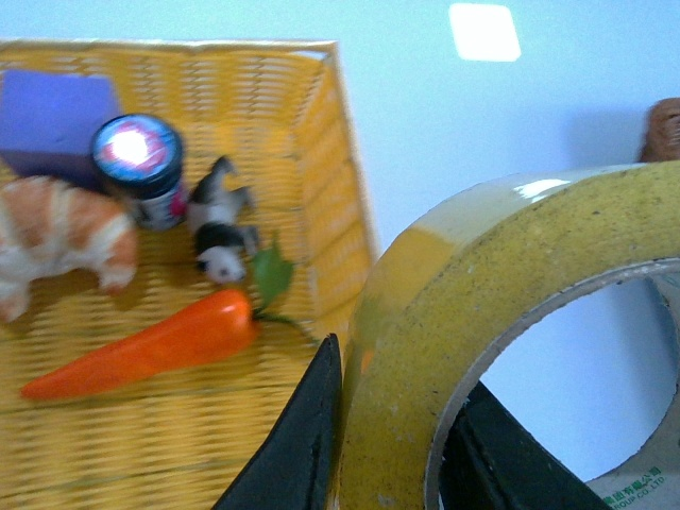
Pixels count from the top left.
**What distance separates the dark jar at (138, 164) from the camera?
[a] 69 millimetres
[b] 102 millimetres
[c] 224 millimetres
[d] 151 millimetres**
[c]

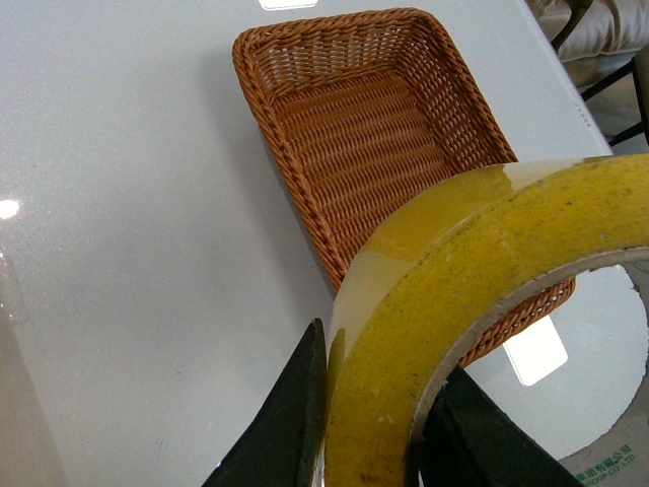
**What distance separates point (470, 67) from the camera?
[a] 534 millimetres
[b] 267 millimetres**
[a]

